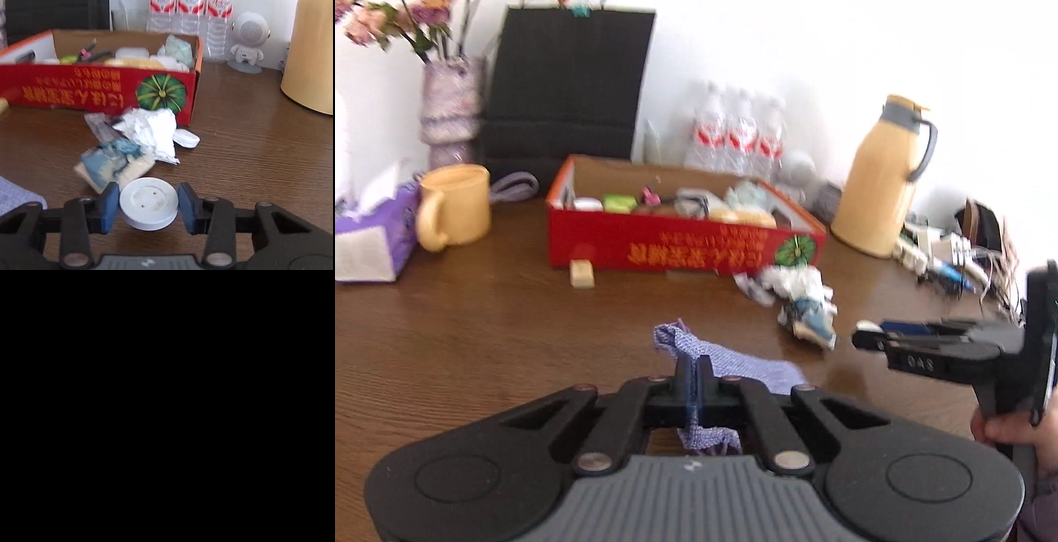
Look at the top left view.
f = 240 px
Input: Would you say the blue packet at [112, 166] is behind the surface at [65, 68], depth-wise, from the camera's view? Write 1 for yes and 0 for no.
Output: 0
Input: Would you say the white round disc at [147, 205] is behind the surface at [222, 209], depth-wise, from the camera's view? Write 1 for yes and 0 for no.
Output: 1
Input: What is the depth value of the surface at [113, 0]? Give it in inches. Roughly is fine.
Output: roughly 21 in
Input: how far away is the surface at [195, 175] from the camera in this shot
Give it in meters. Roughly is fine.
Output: roughly 0.23 m
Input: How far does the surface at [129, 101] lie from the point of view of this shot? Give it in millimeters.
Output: roughly 295 mm
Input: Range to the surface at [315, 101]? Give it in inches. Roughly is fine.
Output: roughly 14 in
